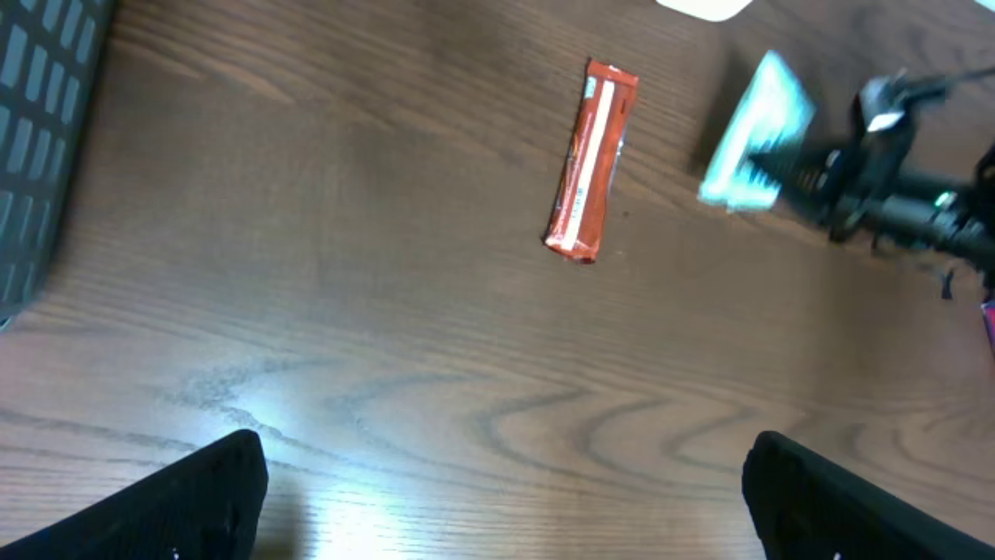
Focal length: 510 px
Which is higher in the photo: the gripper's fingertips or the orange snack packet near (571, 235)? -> the orange snack packet near (571, 235)
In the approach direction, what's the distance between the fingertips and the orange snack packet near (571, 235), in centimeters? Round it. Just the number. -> 34
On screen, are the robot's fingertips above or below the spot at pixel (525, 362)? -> below
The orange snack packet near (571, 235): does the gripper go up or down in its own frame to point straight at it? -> down
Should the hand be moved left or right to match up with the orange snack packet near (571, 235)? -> right
